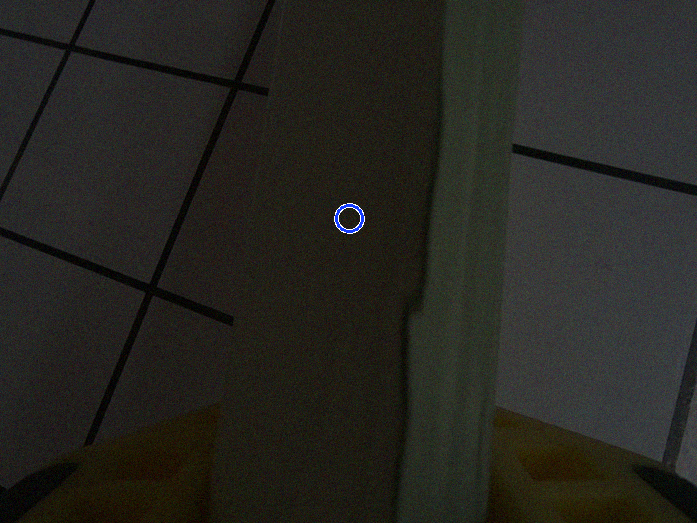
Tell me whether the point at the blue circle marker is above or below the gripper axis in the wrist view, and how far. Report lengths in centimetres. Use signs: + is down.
-5.0

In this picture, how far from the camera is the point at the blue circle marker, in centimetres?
6.3

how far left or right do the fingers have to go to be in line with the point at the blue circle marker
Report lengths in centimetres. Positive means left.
0.1

